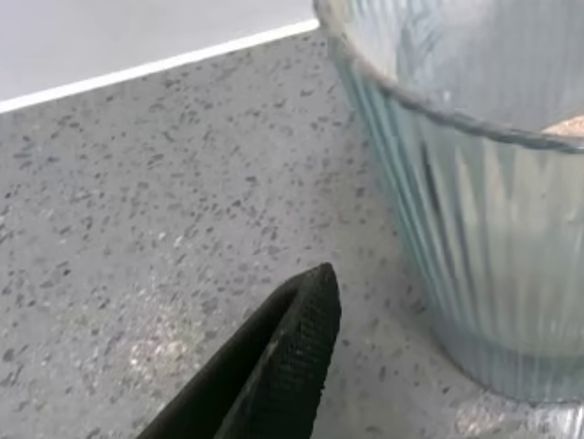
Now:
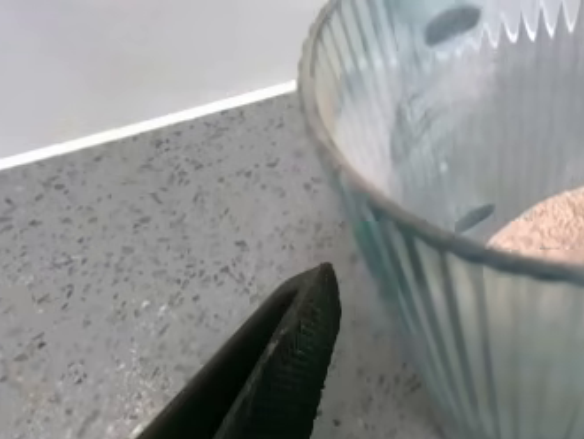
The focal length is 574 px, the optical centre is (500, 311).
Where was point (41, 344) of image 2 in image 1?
[66, 271]
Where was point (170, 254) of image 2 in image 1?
[184, 188]
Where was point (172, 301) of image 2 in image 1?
[187, 233]
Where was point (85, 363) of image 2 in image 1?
[108, 289]
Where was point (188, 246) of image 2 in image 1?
[201, 182]
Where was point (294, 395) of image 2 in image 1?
on the gripper
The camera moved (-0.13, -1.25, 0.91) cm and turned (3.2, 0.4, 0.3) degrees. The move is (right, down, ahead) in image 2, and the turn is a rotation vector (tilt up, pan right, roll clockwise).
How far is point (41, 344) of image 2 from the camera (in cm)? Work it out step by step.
Same point in image 1: (66, 271)
Lens distortion: too large to triangulate
Depth ≈ 17.9 cm
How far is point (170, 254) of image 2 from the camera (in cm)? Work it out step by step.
Same point in image 1: (184, 188)
Lens distortion: small
Without the rotation = (184, 188) rotated by (-3.2, -0.4, -0.3) degrees = (181, 222)
Shift in y = 222 - 254 = -32 px
Pixels from centre = 222 - 311 = -89 px
Depth = (focal length × move down - pixels from centre × move ahead) / shift = (574 × (-1.25) - (-89) × 0.91) / (-32) = (-717.5 - (-80.99)) / (-32) = -636.51 / (-32) = 19.9 cm
